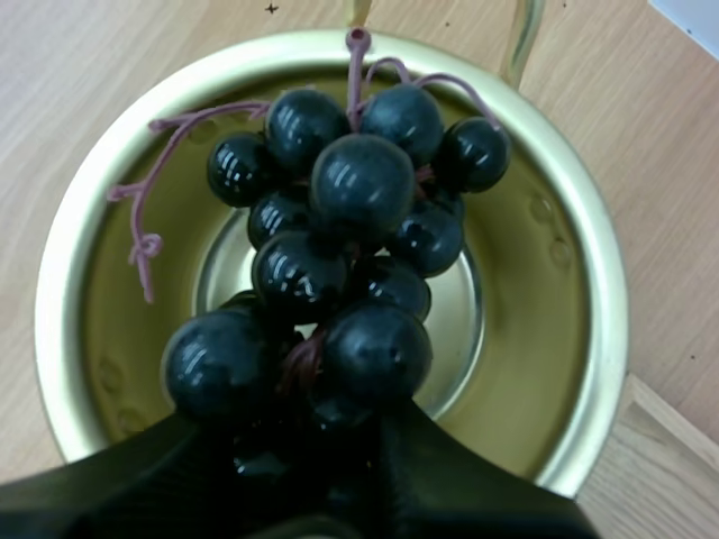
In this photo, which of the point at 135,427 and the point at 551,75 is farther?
the point at 551,75

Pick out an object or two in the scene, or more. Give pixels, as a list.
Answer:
- grapes (336, 246)

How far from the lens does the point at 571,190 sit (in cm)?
12.5

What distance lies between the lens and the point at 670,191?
201 mm

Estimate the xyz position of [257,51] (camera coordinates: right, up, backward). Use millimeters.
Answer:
(-30, 63, -123)

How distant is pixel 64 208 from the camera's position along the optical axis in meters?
0.115

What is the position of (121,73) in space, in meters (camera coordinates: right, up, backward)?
(-0.106, 0.087, -0.189)

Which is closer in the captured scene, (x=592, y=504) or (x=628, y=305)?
(x=628, y=305)

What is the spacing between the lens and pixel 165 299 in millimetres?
161

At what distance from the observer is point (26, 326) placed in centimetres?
18.3

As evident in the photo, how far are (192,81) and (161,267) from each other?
66 mm

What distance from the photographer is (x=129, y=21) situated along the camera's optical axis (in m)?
0.190

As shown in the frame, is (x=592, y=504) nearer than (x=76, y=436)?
No

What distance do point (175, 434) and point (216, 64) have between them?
9.8 centimetres

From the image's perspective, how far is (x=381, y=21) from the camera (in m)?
0.197

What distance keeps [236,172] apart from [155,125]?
3.3 centimetres

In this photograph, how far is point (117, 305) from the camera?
132 mm

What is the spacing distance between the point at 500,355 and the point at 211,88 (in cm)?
13.8
